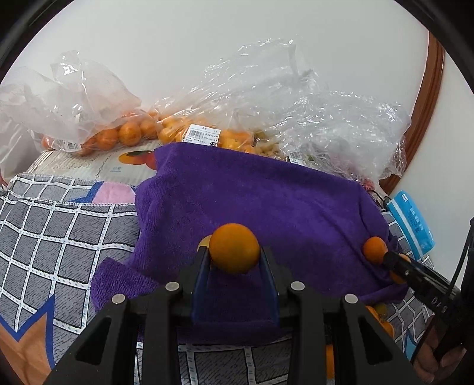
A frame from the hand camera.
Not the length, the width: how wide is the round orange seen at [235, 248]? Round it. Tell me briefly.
About 3 centimeters across.

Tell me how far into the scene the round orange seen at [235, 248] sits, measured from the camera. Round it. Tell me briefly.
Estimated at 11 centimeters.

